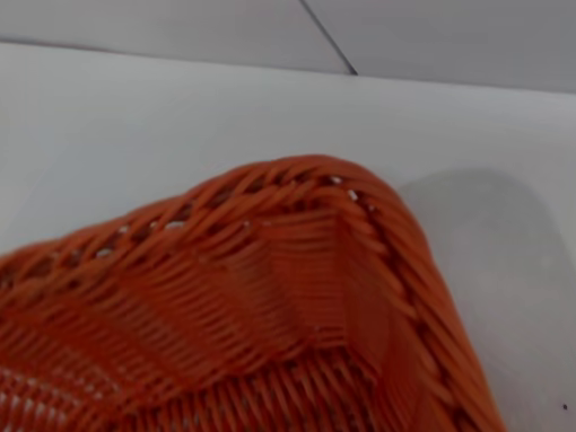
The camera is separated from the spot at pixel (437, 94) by 29 cm.
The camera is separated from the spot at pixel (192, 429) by 27 cm.
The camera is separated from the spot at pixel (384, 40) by 27 cm.
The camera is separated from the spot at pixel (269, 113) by 33 cm.
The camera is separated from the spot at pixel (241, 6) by 29 cm.
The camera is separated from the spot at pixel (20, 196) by 39 cm.
